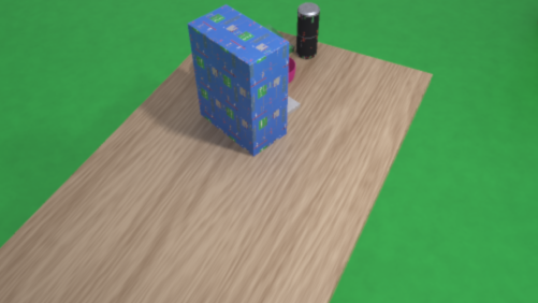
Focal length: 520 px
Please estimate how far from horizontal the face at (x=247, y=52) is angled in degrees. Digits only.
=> 0
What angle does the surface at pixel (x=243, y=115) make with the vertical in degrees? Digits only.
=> 0
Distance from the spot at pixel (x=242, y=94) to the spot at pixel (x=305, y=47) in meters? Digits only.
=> 0.362
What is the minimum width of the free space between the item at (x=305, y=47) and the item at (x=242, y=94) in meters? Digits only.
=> 0.213
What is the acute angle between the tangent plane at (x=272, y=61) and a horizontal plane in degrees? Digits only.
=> 90
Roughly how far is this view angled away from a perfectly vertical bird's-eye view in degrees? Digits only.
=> 43
